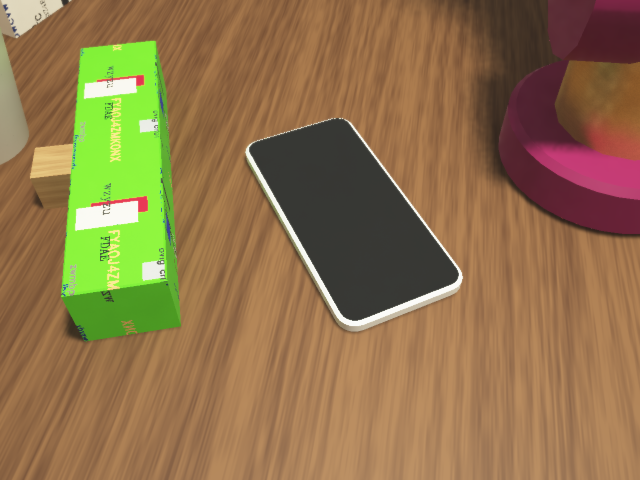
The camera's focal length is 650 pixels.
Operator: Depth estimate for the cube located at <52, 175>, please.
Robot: 36.1 centimeters.
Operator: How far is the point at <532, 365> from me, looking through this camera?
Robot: 31.3 centimeters.
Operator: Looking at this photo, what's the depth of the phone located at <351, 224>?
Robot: 36.0 centimeters.
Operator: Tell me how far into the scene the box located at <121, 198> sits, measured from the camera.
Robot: 33.0 centimeters.
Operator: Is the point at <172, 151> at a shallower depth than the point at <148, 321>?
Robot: No.
